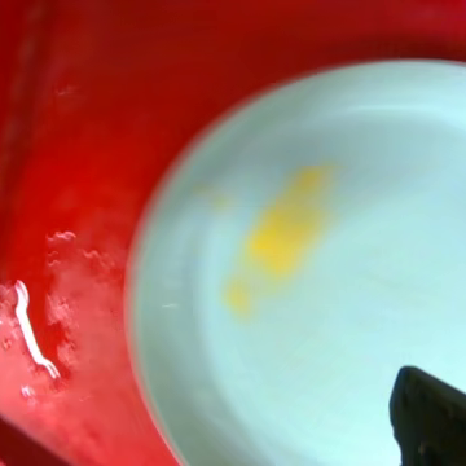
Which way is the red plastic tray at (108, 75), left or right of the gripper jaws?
Left.
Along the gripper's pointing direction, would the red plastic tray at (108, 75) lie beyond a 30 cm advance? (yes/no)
No.
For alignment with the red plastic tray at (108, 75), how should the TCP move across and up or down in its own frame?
Left: 4.1 cm, up: 5.5 cm.
